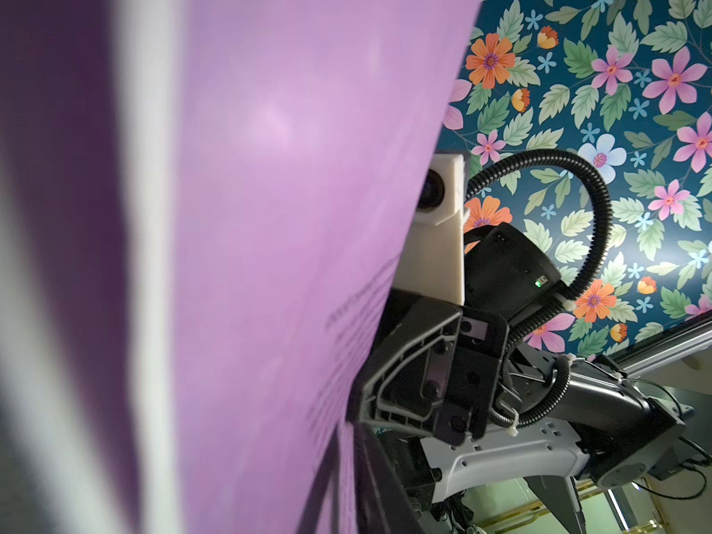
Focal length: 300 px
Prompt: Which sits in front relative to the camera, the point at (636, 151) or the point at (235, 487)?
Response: The point at (235, 487).

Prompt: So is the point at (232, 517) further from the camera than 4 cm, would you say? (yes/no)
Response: Yes.

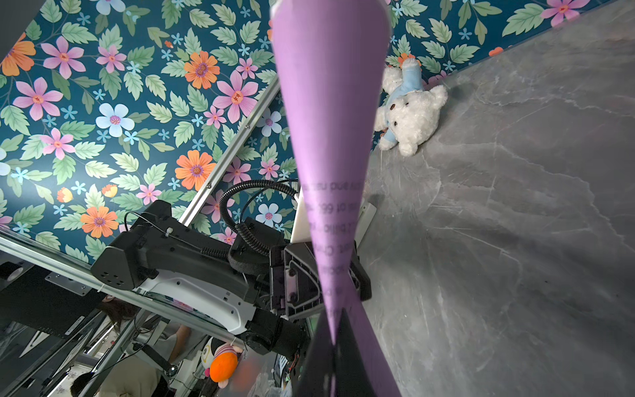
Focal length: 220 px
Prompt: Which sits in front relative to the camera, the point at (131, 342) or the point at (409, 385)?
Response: The point at (409, 385).

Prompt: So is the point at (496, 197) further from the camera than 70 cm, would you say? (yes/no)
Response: No.

